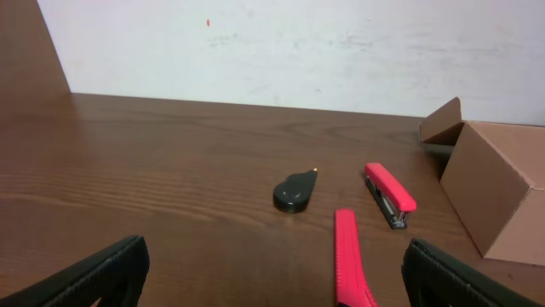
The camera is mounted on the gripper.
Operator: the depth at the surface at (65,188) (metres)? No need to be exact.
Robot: 0.36 m.
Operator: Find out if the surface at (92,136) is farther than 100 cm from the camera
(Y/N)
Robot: N.
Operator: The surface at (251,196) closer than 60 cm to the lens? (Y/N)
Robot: Y.
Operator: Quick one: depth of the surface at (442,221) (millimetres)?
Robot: 336 mm.
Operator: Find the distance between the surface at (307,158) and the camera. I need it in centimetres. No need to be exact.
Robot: 45 cm.
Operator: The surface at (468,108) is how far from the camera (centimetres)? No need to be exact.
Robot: 57 cm.
